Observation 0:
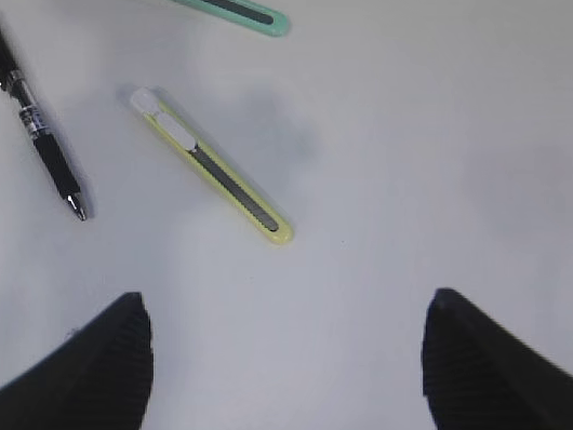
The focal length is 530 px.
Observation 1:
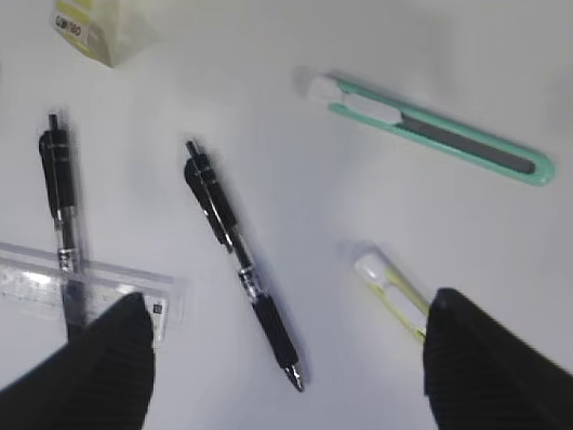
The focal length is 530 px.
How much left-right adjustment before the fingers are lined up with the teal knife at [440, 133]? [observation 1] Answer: 3.2 inches right, roughly.
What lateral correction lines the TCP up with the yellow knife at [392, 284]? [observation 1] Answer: Roughly 2.3 inches right for the yellow knife at [392, 284].
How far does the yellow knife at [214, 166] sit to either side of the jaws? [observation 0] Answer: Estimate: 1.6 inches left.
